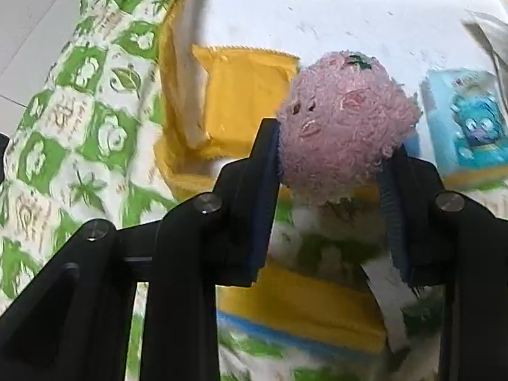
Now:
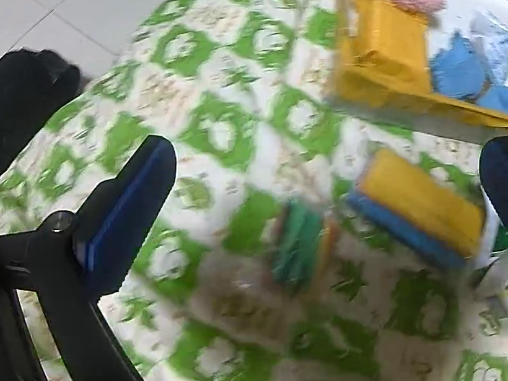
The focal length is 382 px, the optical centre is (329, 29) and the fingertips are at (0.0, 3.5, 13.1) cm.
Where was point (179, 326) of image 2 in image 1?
out of view
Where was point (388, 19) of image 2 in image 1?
[231, 81]
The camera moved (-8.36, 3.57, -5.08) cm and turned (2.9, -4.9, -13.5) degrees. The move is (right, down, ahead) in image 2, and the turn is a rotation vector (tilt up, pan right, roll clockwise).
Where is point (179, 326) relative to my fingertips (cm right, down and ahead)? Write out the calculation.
In image 1: out of view, so can't triangulate
Depth by eye ≈ 12.1 cm
Right of the camera ≈ -6.6 cm
Down from the camera ≈ 13.1 cm
Offset = (right, down, depth) − fingertips = (-6.6, 13.1, 12.1) − (0.0, 3.5, 13.1) = (-6.6, 9.6, -1.0) cm
Would the fingertips close on that exact spot? no
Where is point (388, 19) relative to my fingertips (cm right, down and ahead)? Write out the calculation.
In image 1: (231, 81)
Lens distortion: small
Without the rotation = (231, 81) rotated by (-2.9, 4.9, 13.5) degrees = (253, 79)
Shift in x = 253 − 388 = -135 px
Pixels from centre = 253 − 329 = -76 px
Depth = (focal length × move right − pixels from centre × move ahead) ÷ shift = (382 × (-8.36) − (-76) × (-5.08)) ÷ (-135) = (-3193.52 − 386.08) ÷ (-135) = -3579.6 ÷ (-135) = 26.5 cm
Right of the camera = (x − centre x) × depth ÷ focal length = (388 − 329) × 26.5 ÷ 382 = 4.1 cm
Down from the camera = (y − centre y) × depth ÷ focal length = (19 − 29) × 26.5 ÷ 382 = -0.7 cm
Offset = (right, down, depth) − fingertips = (4.1, -0.7, 26.5) − (0.0, 3.5, 13.1) = (4.1, -4.2, 13.4) cm
Would the fingertips close on that exact spot? no
